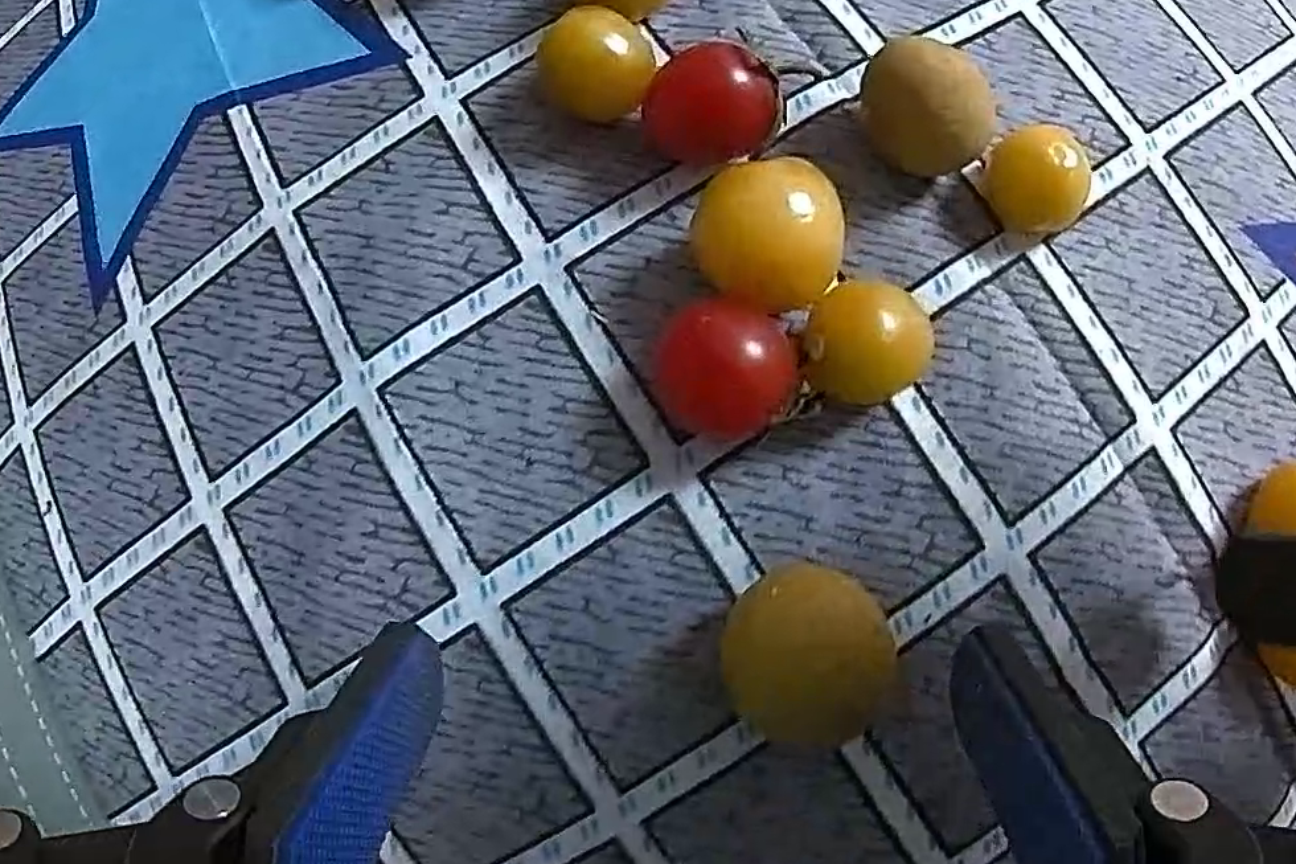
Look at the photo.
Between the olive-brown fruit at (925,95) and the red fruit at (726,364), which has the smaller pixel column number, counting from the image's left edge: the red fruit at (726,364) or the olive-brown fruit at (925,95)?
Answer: The red fruit.
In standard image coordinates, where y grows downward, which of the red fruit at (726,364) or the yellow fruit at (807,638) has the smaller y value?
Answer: The red fruit.
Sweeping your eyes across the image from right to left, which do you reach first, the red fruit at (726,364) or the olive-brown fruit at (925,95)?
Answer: The olive-brown fruit.
